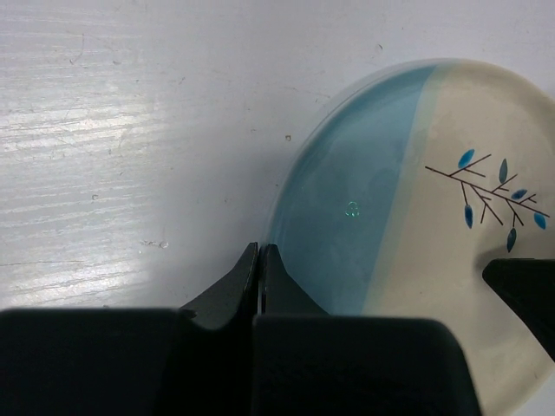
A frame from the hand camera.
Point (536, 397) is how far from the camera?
Roughly 8.5 in.
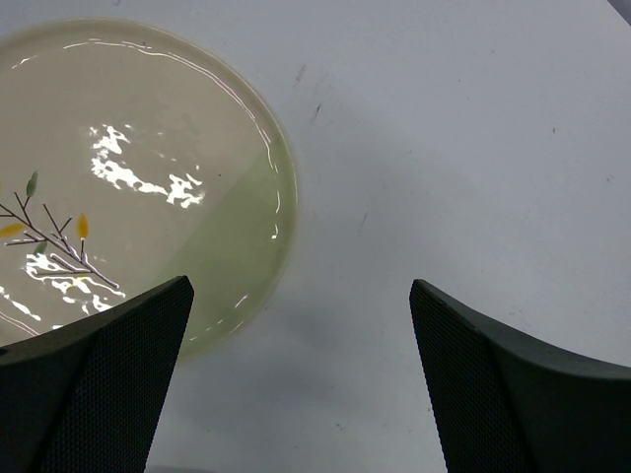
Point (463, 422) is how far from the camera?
Roughly 3.8 in.
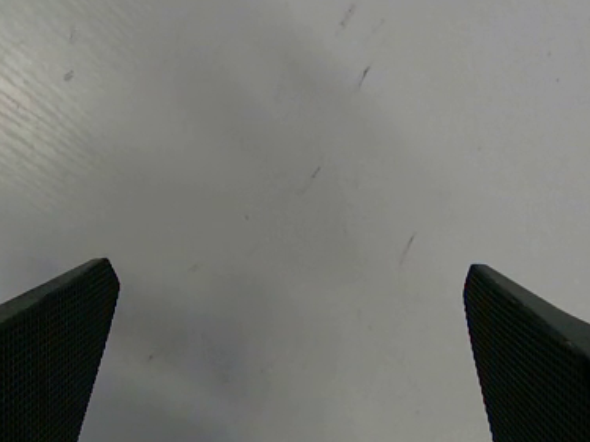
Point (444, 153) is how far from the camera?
Roughly 12.3 in.
